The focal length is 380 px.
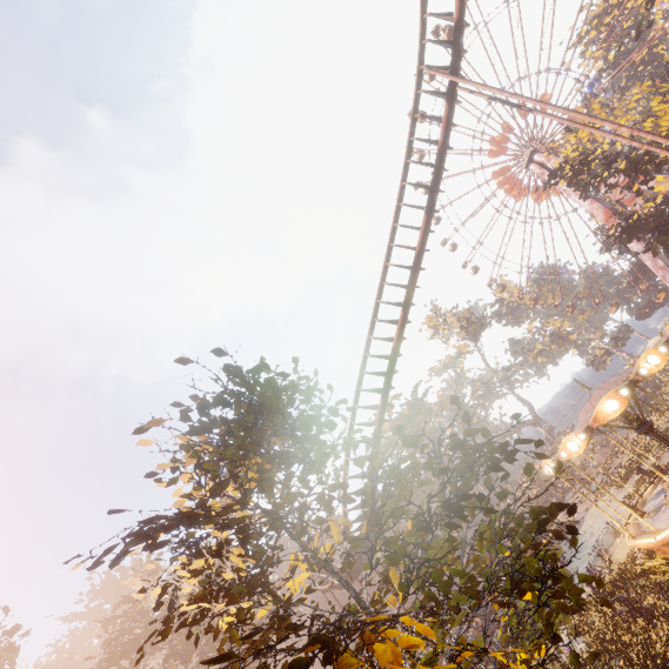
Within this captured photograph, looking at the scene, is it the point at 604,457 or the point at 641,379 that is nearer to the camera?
the point at 641,379

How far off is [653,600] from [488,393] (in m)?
47.4

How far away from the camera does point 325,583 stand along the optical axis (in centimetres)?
3209

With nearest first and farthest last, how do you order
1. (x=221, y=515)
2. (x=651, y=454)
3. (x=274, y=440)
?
(x=221, y=515), (x=274, y=440), (x=651, y=454)

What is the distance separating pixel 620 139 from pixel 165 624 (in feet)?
57.1

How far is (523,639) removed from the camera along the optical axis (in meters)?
5.07

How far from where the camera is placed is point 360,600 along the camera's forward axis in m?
4.87

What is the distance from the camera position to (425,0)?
564 inches

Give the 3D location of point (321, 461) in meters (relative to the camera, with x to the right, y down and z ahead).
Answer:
(-0.16, 1.60, 4.75)

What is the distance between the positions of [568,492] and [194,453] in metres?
57.5

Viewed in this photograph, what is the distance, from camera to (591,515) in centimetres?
2875

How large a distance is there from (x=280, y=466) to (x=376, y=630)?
2.13 m

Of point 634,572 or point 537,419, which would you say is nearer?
point 634,572

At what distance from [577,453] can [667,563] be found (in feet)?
15.5

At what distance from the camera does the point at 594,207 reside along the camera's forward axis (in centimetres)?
4185

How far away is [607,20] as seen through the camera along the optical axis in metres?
53.5

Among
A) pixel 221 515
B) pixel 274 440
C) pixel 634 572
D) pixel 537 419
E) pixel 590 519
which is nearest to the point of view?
pixel 221 515

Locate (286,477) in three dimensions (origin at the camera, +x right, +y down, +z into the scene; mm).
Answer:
(-618, 1843, 4859)

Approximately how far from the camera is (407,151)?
629 inches

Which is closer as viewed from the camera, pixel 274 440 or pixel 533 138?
pixel 274 440

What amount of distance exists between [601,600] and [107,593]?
94322mm

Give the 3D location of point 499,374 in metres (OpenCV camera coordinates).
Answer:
(29.29, 7.14, 66.52)

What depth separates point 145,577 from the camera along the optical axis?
36.9m
